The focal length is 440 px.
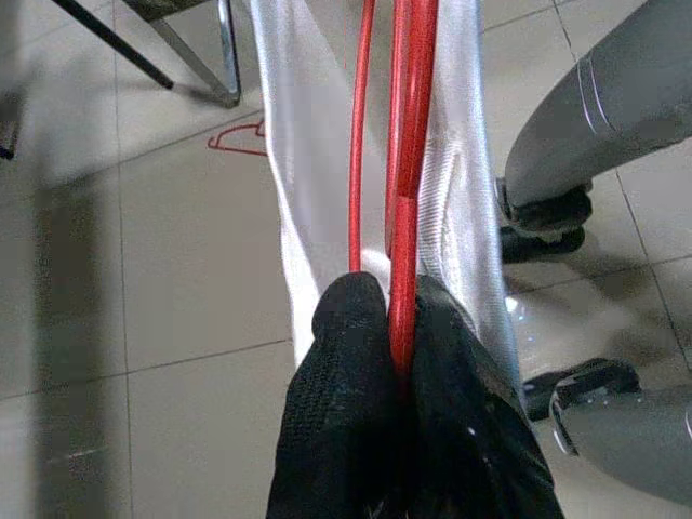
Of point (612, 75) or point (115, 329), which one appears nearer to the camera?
point (612, 75)

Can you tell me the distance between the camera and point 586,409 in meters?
0.43

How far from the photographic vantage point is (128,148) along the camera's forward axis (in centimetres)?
112.8

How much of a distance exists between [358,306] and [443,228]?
0.113 ft

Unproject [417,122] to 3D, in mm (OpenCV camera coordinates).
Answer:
(10, -21, 64)

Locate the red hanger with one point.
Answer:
(402, 162)

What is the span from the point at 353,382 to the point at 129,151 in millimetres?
1245

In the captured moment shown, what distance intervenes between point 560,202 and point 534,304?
326mm

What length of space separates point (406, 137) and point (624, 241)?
835mm

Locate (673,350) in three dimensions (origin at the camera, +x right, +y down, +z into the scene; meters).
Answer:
(0.523, 0.143, 0.708)

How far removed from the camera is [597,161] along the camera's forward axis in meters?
0.36

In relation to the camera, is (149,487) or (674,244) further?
(149,487)

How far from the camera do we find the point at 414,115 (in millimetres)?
64

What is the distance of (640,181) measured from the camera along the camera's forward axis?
2.538 feet

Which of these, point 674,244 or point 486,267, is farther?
point 674,244

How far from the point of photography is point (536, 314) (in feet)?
2.54

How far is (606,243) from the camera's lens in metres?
0.76

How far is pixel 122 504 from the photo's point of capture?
3.155ft
